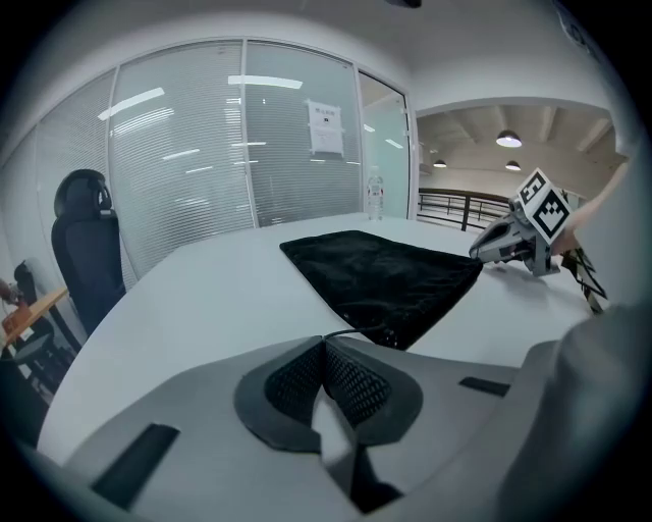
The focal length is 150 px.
Could you figure out which of point [312, 171] and the bag seen at [382, 274] is farther away? Use a full sentence.
Comparing how far point [312, 171] and the bag seen at [382, 274] are from the camera, the farther is point [312, 171].

Quick one: depth of point [429, 170], in metres? Tell me briefly.
From the lens, point [429, 170] is about 3.139m away.

How far from the camera would you say point [365, 147] is, in metres? Tell me briefly.
In camera coordinates, point [365, 147] has a depth of 1.342m.

Let me know the depth of point [338, 236]. (in metres) Use a full sentence.
Relative to the camera, point [338, 236] sits at a depth of 0.413m.

Between point [239, 179] and point [415, 194], which is nearer the lens? Use a full sentence.
Between point [415, 194] and point [239, 179], the one that comes first in depth is point [239, 179].

